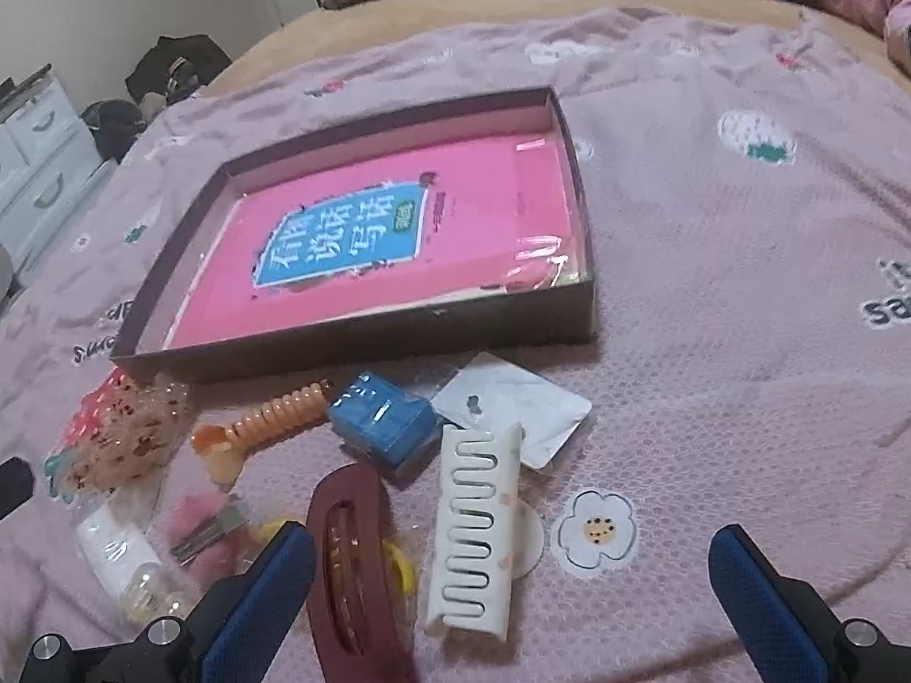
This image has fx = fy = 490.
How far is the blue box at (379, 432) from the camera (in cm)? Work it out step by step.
True span ≈ 3.3 cm
Opposite edges: (363, 456), (409, 393)
Span in the image = √((409 - 363)² + (456 - 393)²) = 78 px
Distance from the camera = focal length · true span / span in the image = 490 · 3.3 / 78 = 20.7 cm
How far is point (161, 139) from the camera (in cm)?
54.0
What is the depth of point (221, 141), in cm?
46.3
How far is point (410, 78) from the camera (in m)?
0.44
